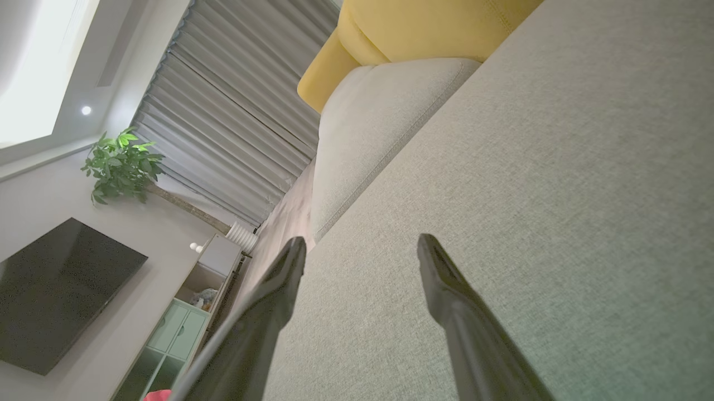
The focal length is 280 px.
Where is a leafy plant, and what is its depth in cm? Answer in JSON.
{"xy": [122, 165], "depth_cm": 281.6}
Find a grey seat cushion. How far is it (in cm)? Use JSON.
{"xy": [551, 174], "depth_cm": 18.3}
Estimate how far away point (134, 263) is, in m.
2.50
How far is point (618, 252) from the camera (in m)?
0.13
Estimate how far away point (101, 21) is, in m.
2.40
